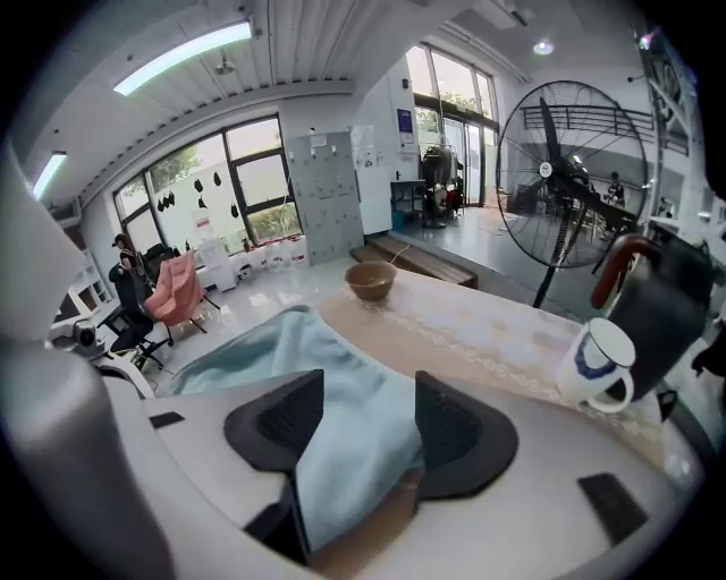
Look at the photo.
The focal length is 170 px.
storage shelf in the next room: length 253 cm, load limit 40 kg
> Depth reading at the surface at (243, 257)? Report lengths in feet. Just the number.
8.1
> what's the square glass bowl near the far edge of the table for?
The bowl there is round and looks brown and opaque, not square glass.
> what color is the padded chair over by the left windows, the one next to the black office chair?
It's pink.
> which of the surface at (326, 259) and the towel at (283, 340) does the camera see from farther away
surface at (326, 259)
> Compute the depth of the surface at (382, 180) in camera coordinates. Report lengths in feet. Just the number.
8.0
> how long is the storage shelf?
253 cm
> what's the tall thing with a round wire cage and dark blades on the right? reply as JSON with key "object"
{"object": "fan"}
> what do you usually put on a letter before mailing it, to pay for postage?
a stamp
